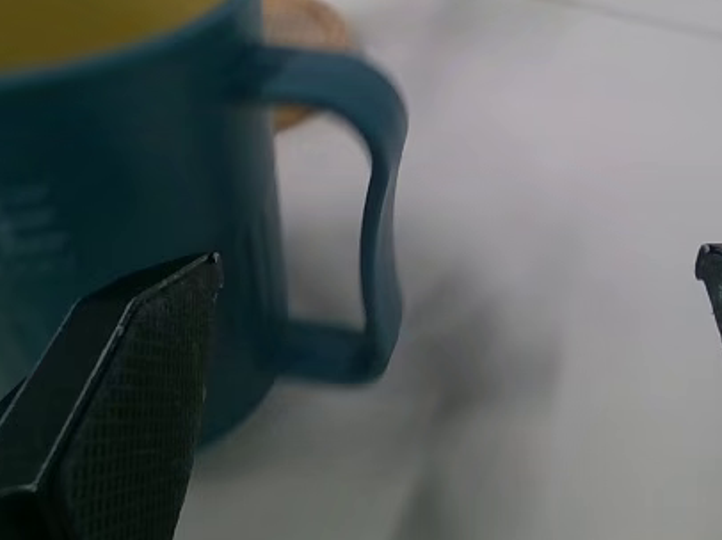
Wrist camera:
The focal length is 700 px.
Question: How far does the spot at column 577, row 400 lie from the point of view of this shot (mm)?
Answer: 169 millimeters

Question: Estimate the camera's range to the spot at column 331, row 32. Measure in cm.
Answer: 30 centimeters

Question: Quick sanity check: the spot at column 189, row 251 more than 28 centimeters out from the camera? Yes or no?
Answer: no

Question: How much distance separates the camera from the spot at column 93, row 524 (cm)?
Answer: 6 centimeters

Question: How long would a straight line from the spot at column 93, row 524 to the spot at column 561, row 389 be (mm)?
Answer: 131 millimeters

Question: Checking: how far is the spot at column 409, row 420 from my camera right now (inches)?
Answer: 7 inches

